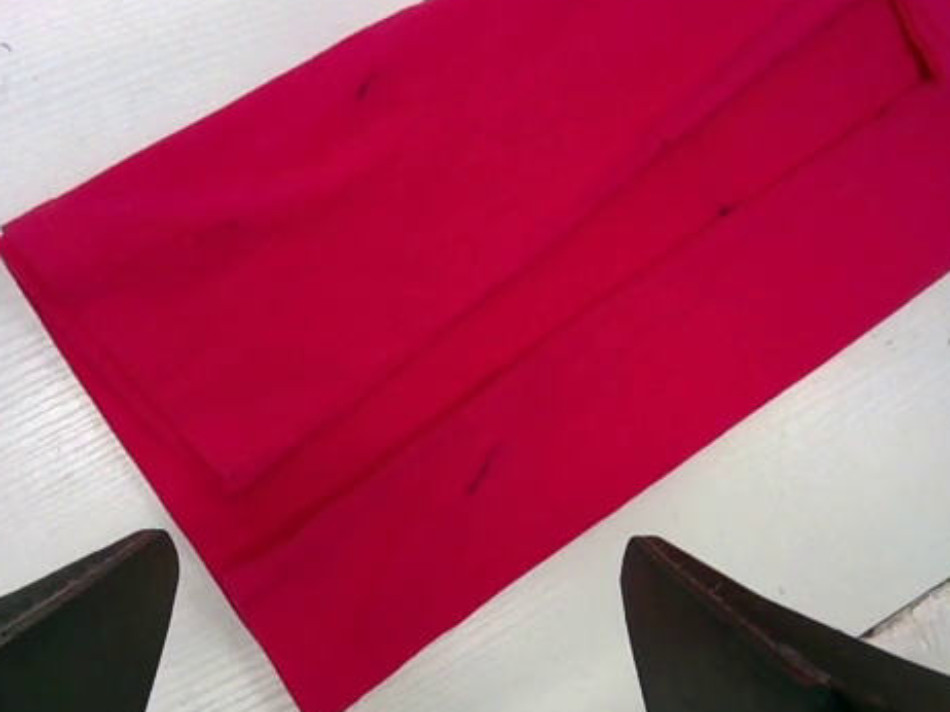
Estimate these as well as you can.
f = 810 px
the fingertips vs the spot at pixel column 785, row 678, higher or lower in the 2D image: higher
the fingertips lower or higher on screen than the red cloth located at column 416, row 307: lower
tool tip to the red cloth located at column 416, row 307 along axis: 0.179 meters
